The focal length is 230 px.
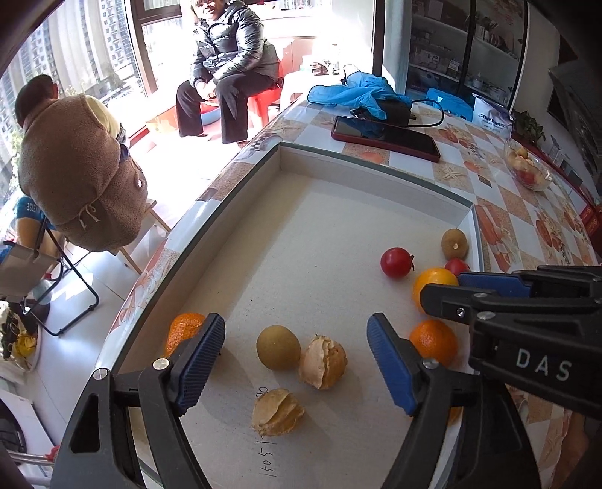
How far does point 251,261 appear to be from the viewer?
178 mm

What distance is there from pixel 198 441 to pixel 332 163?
25.7 cm

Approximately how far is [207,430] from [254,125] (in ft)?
4.991

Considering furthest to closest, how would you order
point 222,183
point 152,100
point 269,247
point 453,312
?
point 152,100
point 222,183
point 269,247
point 453,312

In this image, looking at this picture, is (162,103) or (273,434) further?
(162,103)

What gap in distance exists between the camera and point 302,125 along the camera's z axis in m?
0.306

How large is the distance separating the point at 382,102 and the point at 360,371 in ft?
1.242

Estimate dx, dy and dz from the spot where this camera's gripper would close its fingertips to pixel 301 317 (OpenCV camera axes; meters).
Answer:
(0.004, 0.006, 0.022)

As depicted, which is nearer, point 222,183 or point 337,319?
point 337,319

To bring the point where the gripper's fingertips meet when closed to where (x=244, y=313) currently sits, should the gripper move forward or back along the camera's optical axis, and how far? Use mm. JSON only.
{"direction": "forward", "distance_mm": 24}

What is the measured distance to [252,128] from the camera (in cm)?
129.0

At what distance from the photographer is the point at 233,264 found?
6.95 inches

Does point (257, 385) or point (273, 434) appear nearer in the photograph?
point (273, 434)

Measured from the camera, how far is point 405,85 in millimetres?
1134

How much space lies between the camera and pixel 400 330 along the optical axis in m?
0.145

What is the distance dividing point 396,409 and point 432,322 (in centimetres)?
6.1

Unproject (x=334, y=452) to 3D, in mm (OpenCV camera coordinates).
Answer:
(24, 119, 101)

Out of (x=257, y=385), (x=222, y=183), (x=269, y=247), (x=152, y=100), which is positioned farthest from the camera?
(x=152, y=100)

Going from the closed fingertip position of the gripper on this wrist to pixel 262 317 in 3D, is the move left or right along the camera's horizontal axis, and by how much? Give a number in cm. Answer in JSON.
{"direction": "left", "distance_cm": 2.2}

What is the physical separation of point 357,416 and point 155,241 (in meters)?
1.052

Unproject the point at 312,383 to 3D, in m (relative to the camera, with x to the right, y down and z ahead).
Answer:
(0.010, 0.071, 0.116)

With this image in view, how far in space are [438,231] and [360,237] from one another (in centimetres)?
8.5

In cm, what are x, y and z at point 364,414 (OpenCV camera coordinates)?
(4.3, 9.8, 11.5)

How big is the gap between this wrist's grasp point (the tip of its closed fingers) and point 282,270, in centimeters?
5.0

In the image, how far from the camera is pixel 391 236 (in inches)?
7.45

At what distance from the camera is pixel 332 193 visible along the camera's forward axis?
0.717 ft

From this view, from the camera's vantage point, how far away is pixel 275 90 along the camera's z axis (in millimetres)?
1172
